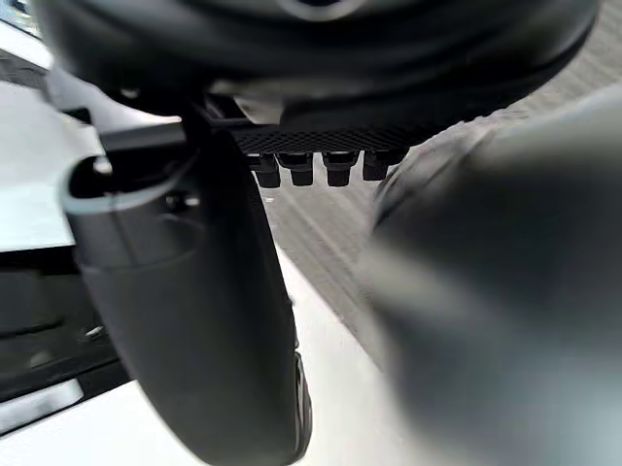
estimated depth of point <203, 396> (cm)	6
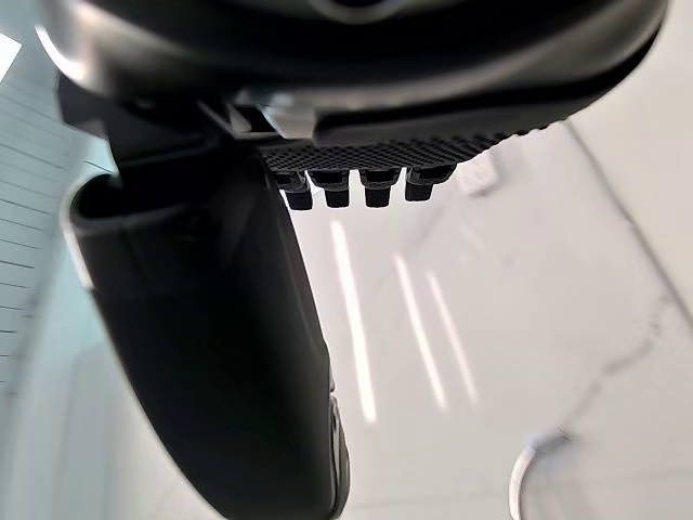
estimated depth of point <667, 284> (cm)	50
